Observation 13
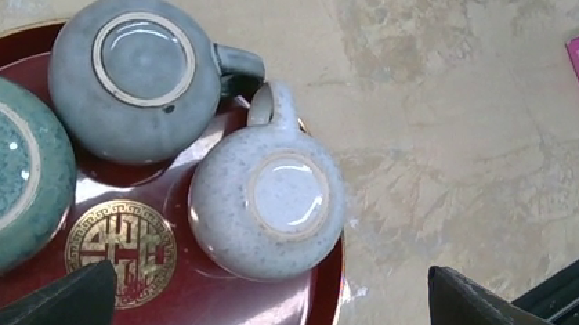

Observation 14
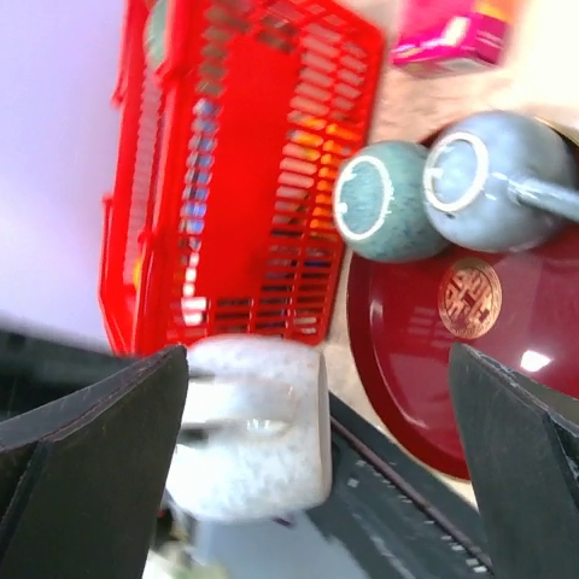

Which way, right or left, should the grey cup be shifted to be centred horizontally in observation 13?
Right

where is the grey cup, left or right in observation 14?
Right

